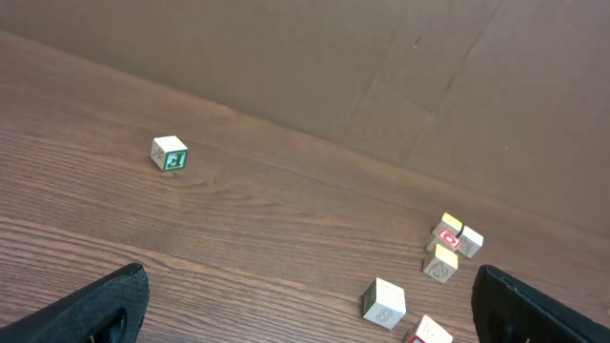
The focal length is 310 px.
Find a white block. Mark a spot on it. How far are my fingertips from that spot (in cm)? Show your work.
Where the fingertips would meet: pixel (302, 281), depth ~ 9.5 cm
White block: pixel (441, 260), depth ~ 38.0 cm
Ahead = object depth - fingertip depth = 38.0 - 9.5 = 28.5 cm
Right of the fingertips ~ 16.8 cm
Down from the fingertips ~ 7.5 cm
Distance = sqrt(ahead**2 + right**2 + down**2) = sqrt(28.5**2 + 16.8**2 + 7.5**2) = 33.9 cm
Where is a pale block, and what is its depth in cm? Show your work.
Pixel: (471, 238)
Edge pixels: (462, 253), (476, 231)
Apparent span = sqrt((476 - 462)**2 + (253 - 231)**2) = 26 px
Physical span ~ 3.9 cm
Depth = focal length * physical span / apparent span = 310 * 3.9 / 26 = 46.5 cm
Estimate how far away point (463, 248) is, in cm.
46.1
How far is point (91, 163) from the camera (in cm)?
33.8
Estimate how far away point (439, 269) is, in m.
0.385
